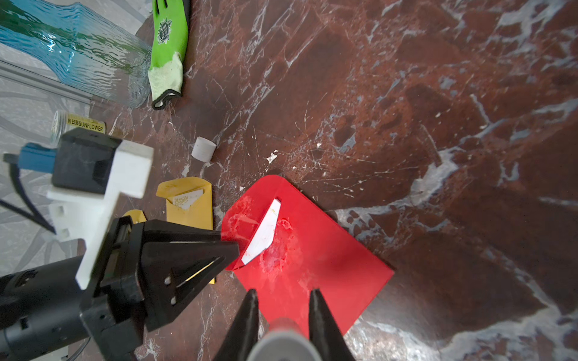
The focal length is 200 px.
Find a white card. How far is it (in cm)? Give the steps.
Location: (264, 231)
Edge pixels: (250, 261), (280, 207)
Size in the image = sqrt((280 - 250)**2 + (261 - 207)**2) = 62 px
Real size ~ 6.0 cm
Depth = focal length * real size / size in the image = 200 * 6.0 / 62 = 19.4 cm
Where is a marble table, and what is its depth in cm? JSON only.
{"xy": [406, 124], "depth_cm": 14.4}
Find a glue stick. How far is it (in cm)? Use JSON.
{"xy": [283, 342], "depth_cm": 6.7}
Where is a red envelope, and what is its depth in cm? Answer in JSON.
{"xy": [328, 268], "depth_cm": 16.2}
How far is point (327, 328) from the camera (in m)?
0.07
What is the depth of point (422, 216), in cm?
13.3
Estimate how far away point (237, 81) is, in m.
0.25
